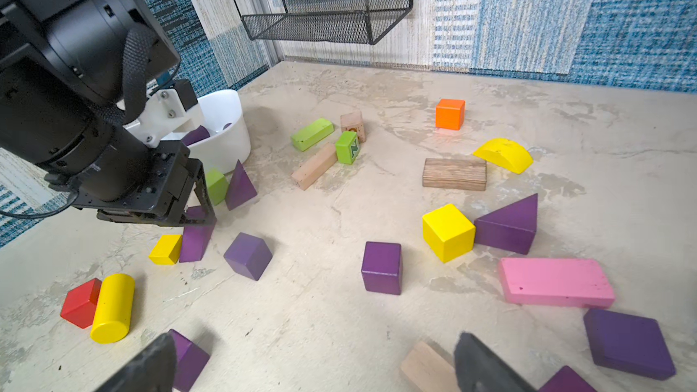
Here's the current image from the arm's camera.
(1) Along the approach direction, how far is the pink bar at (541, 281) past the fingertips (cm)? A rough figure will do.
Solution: 9 centimetres.
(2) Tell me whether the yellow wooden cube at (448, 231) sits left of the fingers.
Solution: No.
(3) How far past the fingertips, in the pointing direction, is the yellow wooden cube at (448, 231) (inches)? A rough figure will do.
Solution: 5 inches.
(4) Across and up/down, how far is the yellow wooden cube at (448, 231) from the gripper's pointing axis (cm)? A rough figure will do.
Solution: Right 11 centimetres; down 4 centimetres.
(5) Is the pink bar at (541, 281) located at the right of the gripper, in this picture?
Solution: Yes.
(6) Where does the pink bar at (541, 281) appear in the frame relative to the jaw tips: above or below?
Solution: Above.
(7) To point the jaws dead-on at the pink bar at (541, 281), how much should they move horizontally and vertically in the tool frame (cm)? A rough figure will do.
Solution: Right 16 centimetres; down 6 centimetres.
